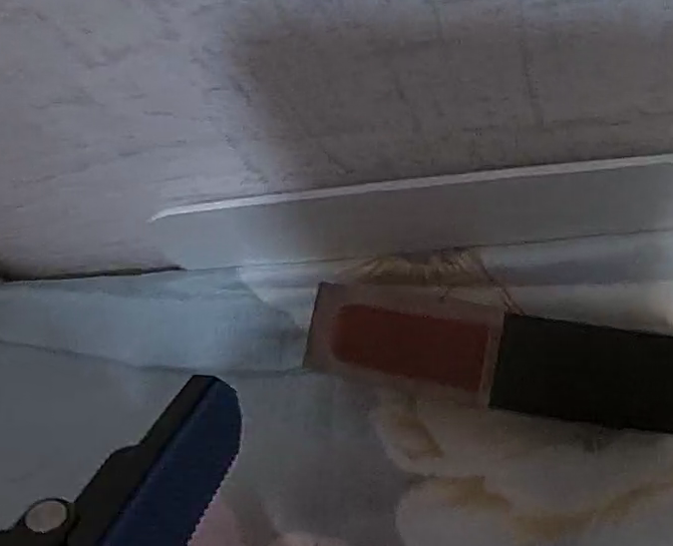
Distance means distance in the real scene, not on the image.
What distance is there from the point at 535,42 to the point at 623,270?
66mm

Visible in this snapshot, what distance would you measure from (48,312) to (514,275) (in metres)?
0.151

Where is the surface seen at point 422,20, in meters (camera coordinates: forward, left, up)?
(0.082, -0.011, 0.036)

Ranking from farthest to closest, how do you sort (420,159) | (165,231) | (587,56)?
(165,231) → (420,159) → (587,56)

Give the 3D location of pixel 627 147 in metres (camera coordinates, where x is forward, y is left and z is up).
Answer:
(0.103, -0.053, 0.023)

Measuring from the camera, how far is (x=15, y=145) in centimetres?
12.8

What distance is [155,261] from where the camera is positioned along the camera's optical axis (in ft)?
0.576

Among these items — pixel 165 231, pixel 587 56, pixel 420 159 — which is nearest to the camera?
pixel 587 56

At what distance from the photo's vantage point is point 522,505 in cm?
12.2

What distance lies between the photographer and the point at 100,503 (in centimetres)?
8.0

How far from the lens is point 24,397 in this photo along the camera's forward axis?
7.61 inches

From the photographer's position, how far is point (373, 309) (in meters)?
0.141

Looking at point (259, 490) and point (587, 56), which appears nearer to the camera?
point (587, 56)

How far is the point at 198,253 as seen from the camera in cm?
16.6

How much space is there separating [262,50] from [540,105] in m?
0.047

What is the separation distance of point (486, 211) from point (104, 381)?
0.406 feet

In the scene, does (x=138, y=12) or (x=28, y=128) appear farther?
(x=28, y=128)

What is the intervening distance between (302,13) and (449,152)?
1.63 inches

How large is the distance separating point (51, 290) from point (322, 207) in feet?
0.381

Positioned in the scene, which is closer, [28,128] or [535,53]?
[535,53]

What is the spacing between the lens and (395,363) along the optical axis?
0.449 feet

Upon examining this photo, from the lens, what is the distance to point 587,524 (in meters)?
0.115

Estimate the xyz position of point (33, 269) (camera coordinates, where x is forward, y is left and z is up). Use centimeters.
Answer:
(20.1, 10.8, -0.2)
